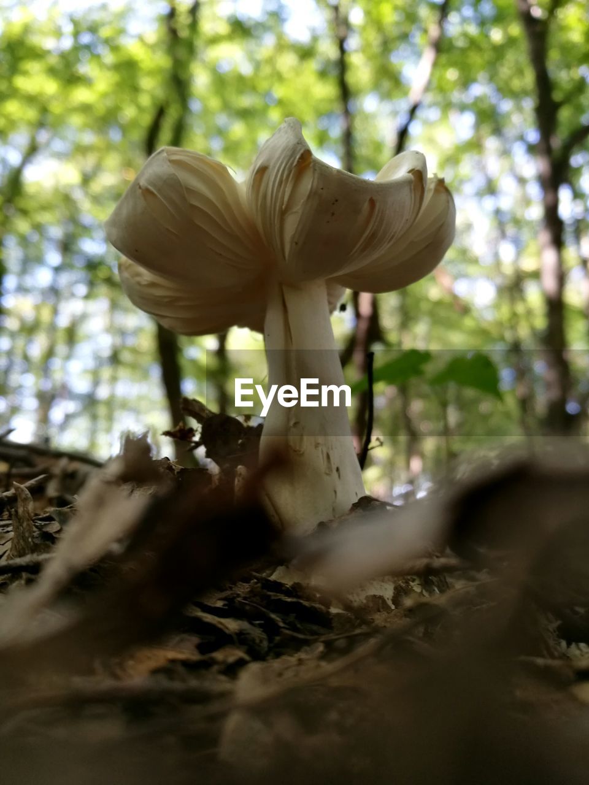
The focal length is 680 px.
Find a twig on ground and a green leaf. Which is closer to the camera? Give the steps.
Twig on ground: at (370, 409), depth ≈ 18.2 cm
Green leaf: at (397, 370), depth ≈ 23.9 cm
Compare the depths: 18.2 < 23.9
Closer to the camera: twig on ground
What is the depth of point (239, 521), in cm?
8.7
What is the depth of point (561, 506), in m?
0.088
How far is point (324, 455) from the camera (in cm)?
16.8
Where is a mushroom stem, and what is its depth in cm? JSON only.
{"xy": [300, 426], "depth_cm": 17.1}
